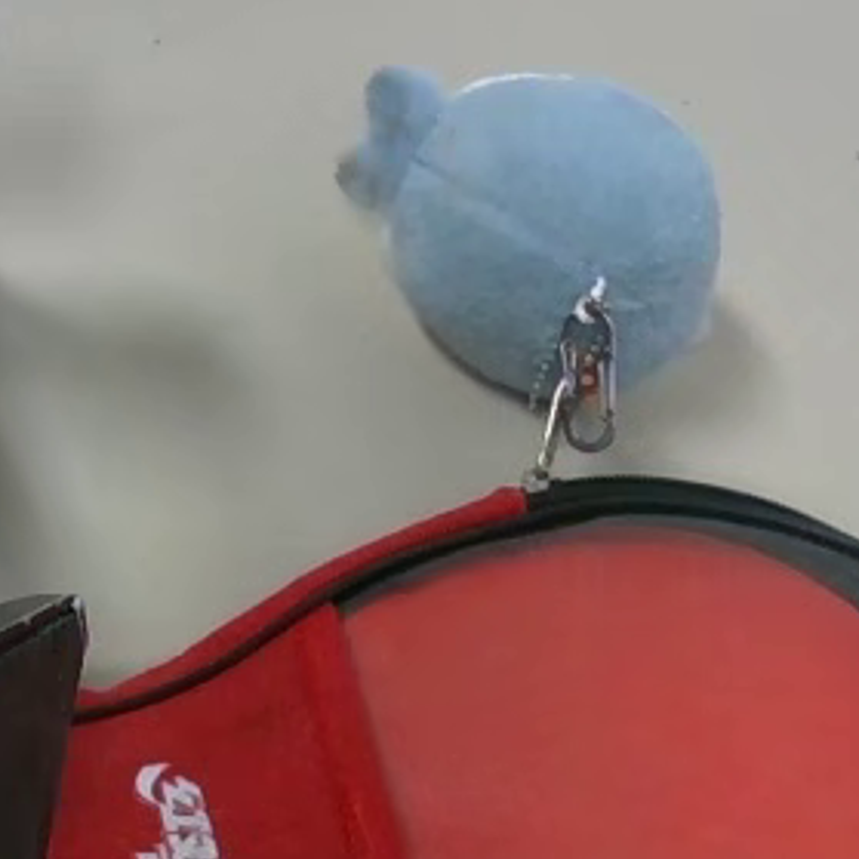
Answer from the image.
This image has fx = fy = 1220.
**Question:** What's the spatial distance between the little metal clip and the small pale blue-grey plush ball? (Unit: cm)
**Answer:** Approx. 3.7 cm.

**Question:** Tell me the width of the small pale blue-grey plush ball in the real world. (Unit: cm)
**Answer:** Approx. 7.0 cm.

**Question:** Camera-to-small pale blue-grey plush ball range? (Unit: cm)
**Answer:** Approx. 24.3 cm.

